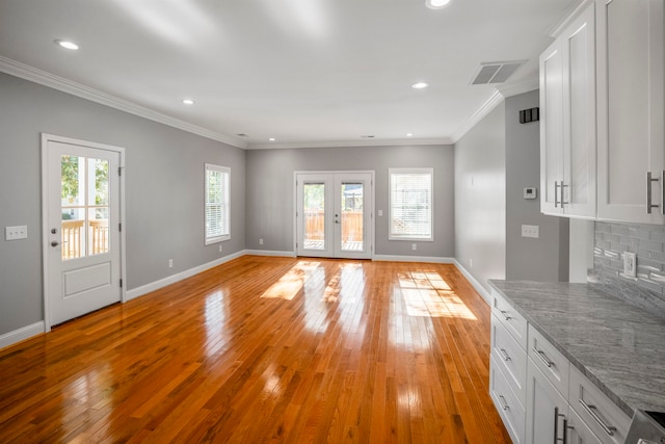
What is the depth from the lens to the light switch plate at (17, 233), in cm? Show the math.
Opposite edges: (4, 233), (27, 232)
True span across the view ≈ 22.1 cm
Span in pixels = √((27 − 4)² + (233 − 232)²) = 23 px
Focal length ≈ 330 px
Depth = focal length × true span ÷ span in pixels = 330 × 22.1 ÷ 23 = 317.1 cm
